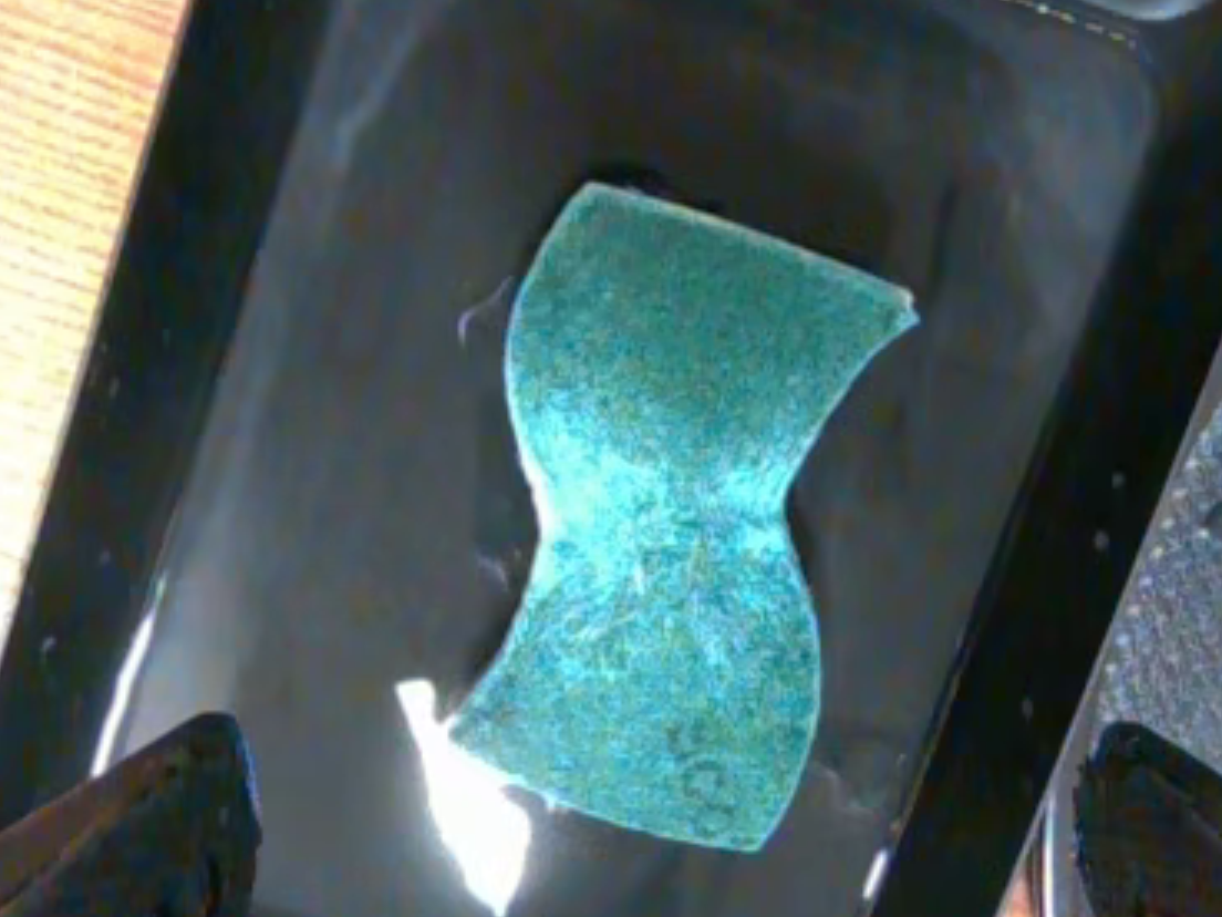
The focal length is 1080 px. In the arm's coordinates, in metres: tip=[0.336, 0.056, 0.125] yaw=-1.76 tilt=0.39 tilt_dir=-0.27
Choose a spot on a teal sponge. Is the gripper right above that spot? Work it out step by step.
Teal sponge: pixel (669, 556)
Going straight down, the gripper lands at: (644, 536)
Offset right in the picture ≈ 0.005 m
Offset up in the picture ≈ -0.004 m
Picture right, in the arm's axes = (cos(yaw), sin(yaw)) = (cos(-1.76), sin(-1.76)) = (-0.188, -0.982)
Picture up, in the arm's axes = (-sin(yaw), cos(yaw)) = (0.982, -0.188)
Move = offset right · picture right + offset up · picture up = 0.005 · (-0.188, -0.982) + (-0.004) · (0.982, -0.188) = (-0.005, -0.004) m
Goal = tip + move = (0.336, 0.056) + (-0.005, -0.004) = (0.331, 0.052) m
Length of the move = √((-0.005)² + (-0.004)²) = 0.006 m
Lined up (within 0.02 m)? 0.006 < 0.02, so yes
